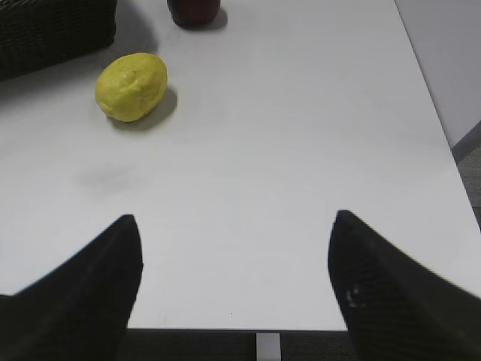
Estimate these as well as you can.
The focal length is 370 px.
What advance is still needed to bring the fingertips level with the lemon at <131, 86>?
30.6 centimeters

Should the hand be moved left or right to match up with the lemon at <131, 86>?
left

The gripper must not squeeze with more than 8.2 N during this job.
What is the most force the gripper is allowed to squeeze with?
The gripper may squeeze with at most 8.2 N.

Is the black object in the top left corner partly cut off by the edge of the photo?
Yes, it is partly cut off.

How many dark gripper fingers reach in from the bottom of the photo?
There are two gripper fingers.

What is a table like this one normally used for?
It is normally used for putting things on or working at.

